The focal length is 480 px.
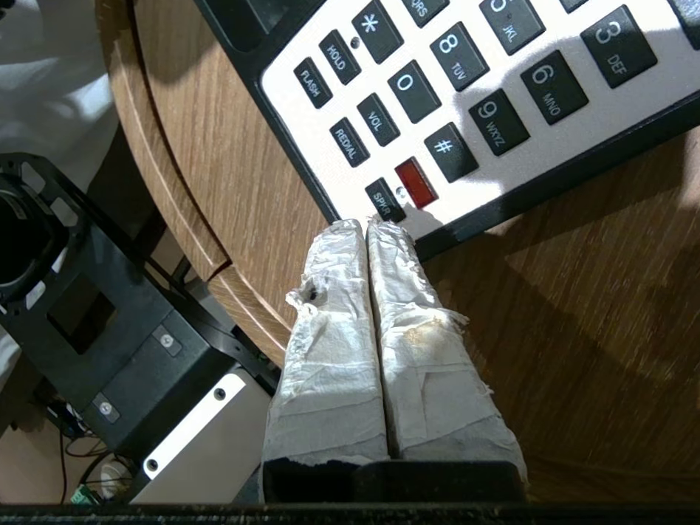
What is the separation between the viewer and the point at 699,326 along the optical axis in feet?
0.527

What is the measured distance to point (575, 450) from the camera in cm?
18.9

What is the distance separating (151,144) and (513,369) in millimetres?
193

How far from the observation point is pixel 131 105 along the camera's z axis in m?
0.222

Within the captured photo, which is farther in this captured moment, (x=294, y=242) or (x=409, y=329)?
(x=294, y=242)

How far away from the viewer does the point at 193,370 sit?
1.367 feet

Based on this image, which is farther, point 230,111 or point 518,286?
point 230,111

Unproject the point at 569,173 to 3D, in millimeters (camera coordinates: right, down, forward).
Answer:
(56, -23, 125)

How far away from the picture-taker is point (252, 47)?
0.158 metres

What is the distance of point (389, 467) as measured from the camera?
0.066 metres

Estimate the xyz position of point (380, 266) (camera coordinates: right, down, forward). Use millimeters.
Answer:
(7, 1, 106)

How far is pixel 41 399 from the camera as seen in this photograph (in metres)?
1.298

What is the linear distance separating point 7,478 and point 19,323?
1442 millimetres

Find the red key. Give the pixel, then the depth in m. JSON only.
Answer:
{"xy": [416, 182], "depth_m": 0.146}

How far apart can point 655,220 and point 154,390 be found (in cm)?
40.2

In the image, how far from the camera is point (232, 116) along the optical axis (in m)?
0.207

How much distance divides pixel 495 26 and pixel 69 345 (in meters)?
0.457

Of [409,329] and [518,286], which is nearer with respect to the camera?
[409,329]
